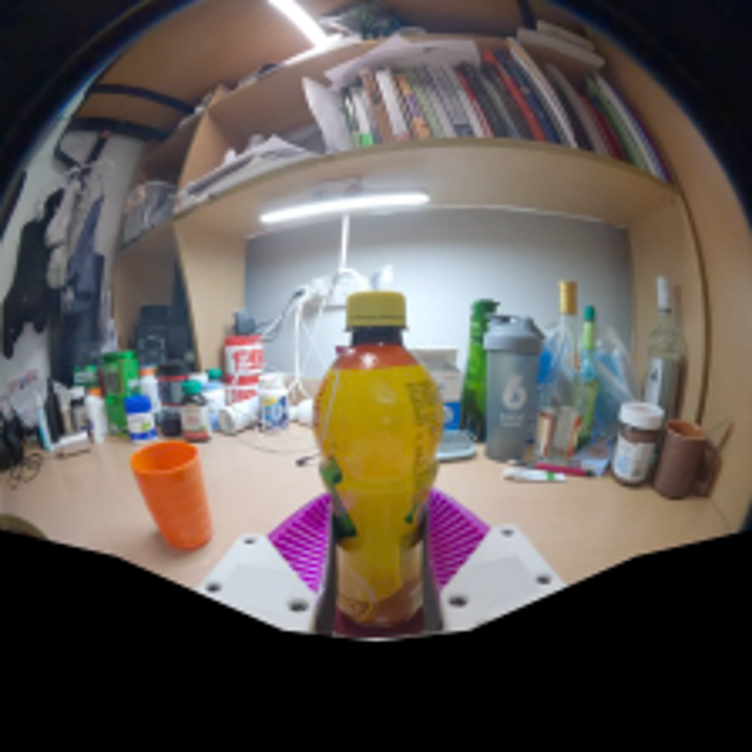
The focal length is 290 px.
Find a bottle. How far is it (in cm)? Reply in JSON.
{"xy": [377, 411], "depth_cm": 9.4}
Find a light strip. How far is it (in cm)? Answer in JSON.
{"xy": [377, 199], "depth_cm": 42.0}
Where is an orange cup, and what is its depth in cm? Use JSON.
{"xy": [169, 475], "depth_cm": 18.3}
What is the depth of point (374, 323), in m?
0.104
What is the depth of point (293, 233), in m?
0.762
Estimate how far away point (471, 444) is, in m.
0.445
